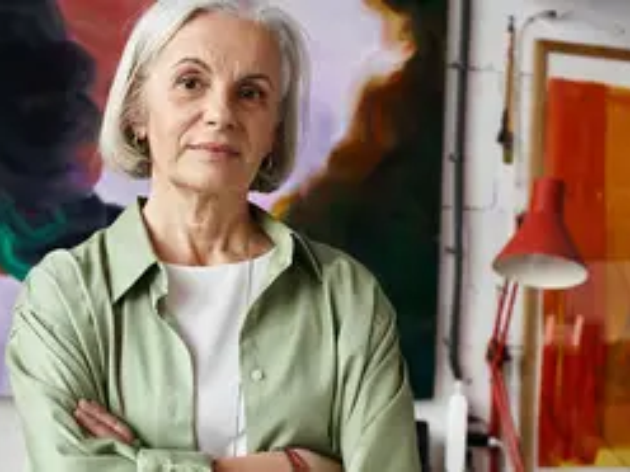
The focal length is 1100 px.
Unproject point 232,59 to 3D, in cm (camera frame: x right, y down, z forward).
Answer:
(-7, -15, 93)

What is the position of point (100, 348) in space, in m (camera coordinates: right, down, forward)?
(-0.18, 0.10, 0.94)

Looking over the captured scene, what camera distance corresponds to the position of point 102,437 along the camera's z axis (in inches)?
35.2

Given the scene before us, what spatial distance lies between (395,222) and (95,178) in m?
0.45

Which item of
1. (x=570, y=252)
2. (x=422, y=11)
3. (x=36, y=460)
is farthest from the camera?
(x=422, y=11)

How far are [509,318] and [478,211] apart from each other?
18 centimetres

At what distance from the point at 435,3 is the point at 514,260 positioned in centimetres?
44

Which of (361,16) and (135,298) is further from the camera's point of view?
(361,16)

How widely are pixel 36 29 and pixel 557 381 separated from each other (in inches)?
37.7

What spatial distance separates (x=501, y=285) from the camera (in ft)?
5.69

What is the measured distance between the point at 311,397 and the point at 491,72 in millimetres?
903

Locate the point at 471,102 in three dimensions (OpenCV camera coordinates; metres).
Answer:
(0.25, -0.21, 1.71)

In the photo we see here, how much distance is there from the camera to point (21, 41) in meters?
1.51

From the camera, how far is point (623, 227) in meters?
1.78

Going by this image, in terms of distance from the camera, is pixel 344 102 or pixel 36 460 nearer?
pixel 36 460

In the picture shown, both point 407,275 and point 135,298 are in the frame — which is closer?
point 135,298

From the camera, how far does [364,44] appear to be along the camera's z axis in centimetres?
164

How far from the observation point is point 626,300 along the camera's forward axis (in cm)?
180

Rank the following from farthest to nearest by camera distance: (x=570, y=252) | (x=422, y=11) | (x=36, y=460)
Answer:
(x=422, y=11), (x=570, y=252), (x=36, y=460)

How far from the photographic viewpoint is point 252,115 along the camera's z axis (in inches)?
37.4

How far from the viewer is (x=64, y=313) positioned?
3.07ft

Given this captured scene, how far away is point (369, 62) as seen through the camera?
64.7 inches
